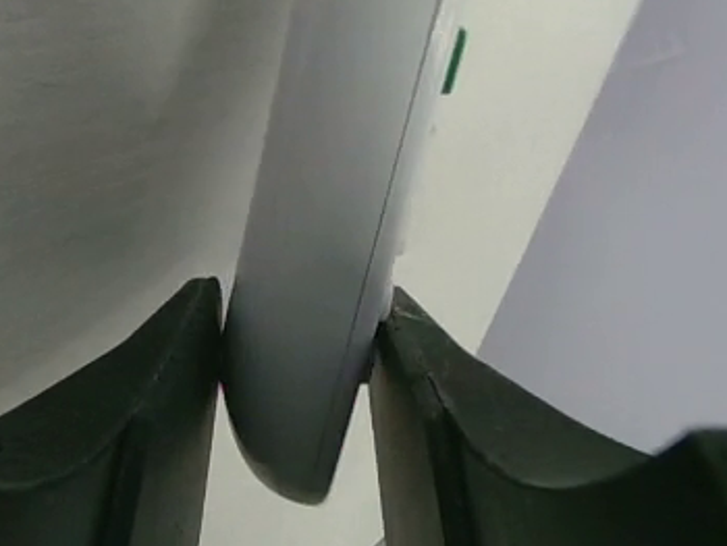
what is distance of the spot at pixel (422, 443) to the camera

9.6 centimetres.

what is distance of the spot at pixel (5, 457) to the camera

6.8 centimetres.

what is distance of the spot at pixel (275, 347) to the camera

12.8 centimetres.

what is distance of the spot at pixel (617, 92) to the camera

34.5 centimetres.

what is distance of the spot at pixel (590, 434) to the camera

8.1 centimetres.

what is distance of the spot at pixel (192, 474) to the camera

12.8 centimetres.

